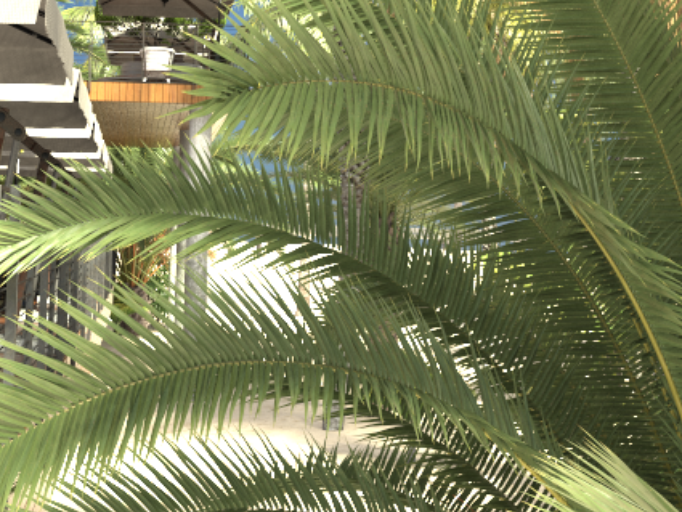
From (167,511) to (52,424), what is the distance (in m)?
0.86

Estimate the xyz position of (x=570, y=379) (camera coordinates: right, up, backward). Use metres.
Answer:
(0.72, -0.39, -4.71)

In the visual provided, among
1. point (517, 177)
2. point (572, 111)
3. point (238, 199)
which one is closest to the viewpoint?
point (517, 177)

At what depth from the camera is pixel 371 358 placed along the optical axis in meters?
3.70

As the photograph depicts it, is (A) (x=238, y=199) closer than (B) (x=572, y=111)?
No

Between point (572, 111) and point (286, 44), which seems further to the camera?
point (572, 111)

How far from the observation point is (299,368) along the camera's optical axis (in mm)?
3531

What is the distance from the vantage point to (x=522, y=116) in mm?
3390

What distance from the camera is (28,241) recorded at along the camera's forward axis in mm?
4617

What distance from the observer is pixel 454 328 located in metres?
4.50

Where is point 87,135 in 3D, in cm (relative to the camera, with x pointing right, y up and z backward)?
(-220, 104, -1220)

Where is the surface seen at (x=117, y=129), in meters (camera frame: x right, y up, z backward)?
(-4.55, 2.57, -28.72)

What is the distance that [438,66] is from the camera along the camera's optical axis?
3.17 metres

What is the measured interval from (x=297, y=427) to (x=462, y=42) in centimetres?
1725

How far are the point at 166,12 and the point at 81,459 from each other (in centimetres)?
2396

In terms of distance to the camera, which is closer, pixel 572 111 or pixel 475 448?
pixel 572 111

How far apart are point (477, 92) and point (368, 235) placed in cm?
138

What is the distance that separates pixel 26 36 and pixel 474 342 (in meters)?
4.13

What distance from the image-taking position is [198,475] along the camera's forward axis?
4.08 m

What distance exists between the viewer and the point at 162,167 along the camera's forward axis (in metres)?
4.64

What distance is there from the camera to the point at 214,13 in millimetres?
26521

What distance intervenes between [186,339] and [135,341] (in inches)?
5.0

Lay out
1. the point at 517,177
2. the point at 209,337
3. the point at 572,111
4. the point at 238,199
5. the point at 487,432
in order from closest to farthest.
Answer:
the point at 517,177 → the point at 209,337 → the point at 487,432 → the point at 572,111 → the point at 238,199
